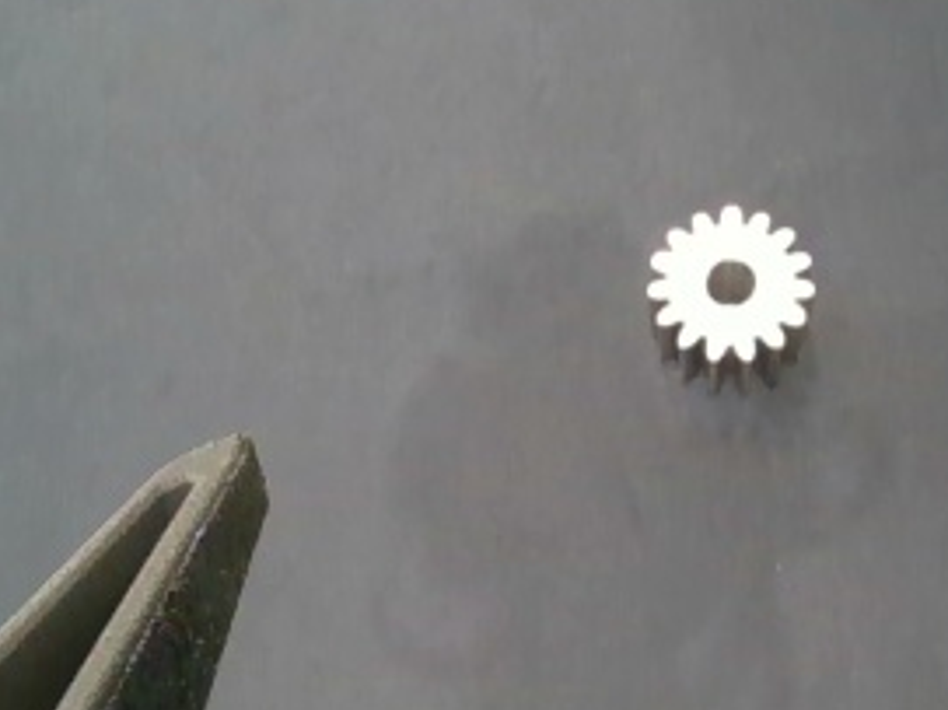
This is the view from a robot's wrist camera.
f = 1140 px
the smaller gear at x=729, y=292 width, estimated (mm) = 47
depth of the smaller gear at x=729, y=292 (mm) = 365
